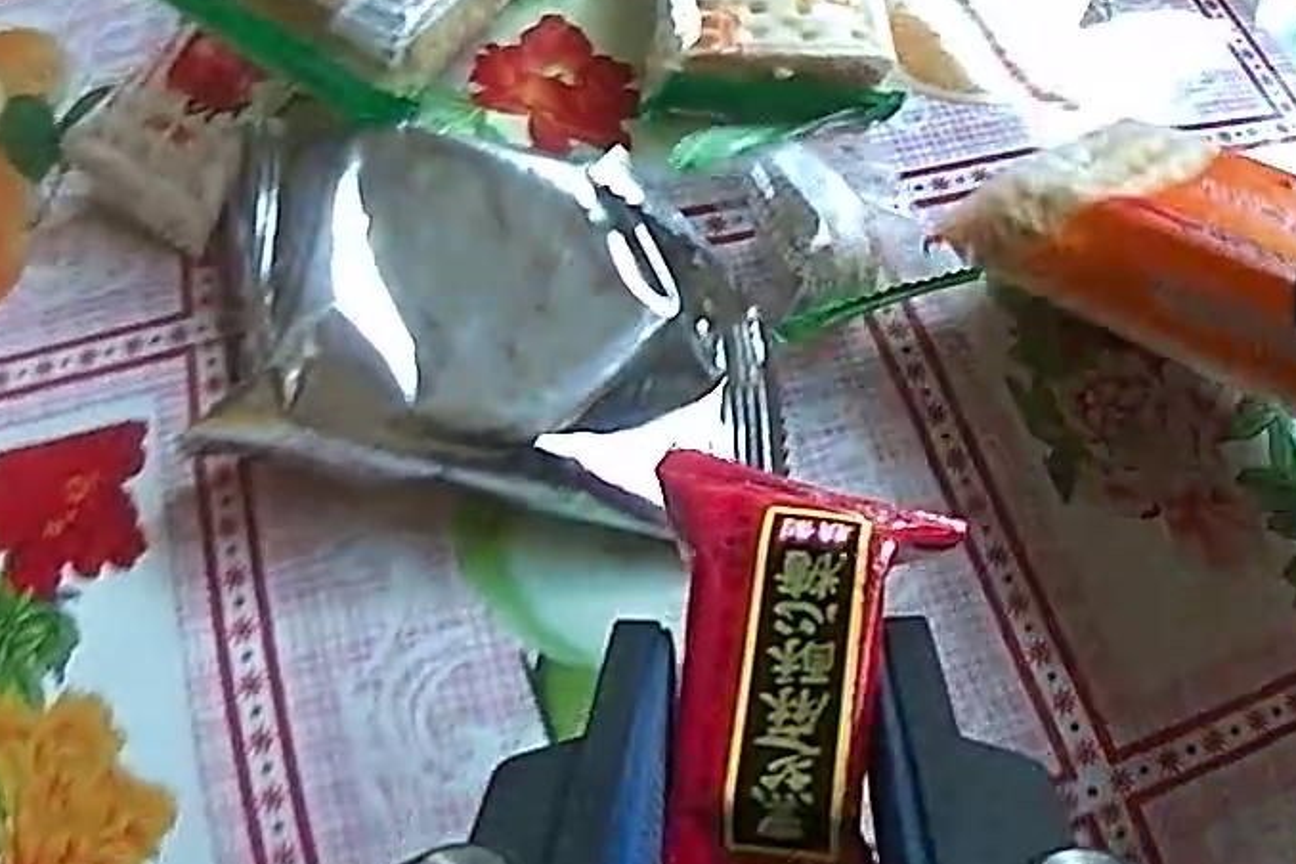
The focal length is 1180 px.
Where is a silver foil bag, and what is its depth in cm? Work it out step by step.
Pixel: (480, 316)
Edge pixels: (243, 269), (769, 369)
Apparent size = sqrt((769 - 243)^2 + (369 - 269)^2) = 535 px
True size: about 9.1 cm
Distance from the camera = focal length * true size / apparent size = 1180 * 9.1 / 535 = 20.1 cm
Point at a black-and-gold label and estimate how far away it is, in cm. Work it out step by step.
Pixel: (809, 583)
Edge pixels: (778, 853), (822, 511)
Apparent size = sqrt((822 - 778)^2 + (853 - 511)^2) = 345 px
True size: about 3.4 cm
Distance from the camera = focal length * true size / apparent size = 1180 * 3.4 / 345 = 11.6 cm
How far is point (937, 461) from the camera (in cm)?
20.3
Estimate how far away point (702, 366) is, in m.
0.191
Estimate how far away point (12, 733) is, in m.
0.155
